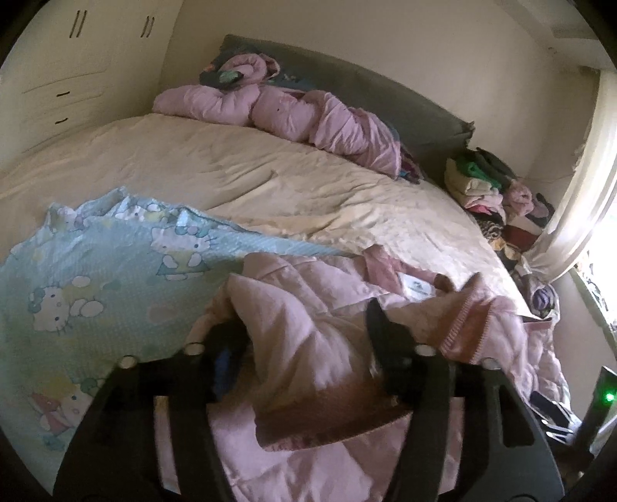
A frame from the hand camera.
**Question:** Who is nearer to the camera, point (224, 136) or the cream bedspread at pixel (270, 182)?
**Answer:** The cream bedspread at pixel (270, 182) is in front.

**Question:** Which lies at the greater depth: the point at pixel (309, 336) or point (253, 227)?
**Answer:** It's point (253, 227).

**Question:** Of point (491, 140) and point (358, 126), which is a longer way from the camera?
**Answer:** It's point (491, 140).

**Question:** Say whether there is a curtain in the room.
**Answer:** Yes, there is.

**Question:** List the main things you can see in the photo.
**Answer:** A bed with a cream cover, a pink jacket, a blue cartoon-print cloth, a rolled pink bundle, piled clothes, a pale cabinet, a curtain and black gripper jaws.

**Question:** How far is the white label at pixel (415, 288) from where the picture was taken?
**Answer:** That's 15.3 inches.

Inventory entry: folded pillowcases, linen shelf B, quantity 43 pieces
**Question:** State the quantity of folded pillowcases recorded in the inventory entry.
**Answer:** The entry records 43 pieces.

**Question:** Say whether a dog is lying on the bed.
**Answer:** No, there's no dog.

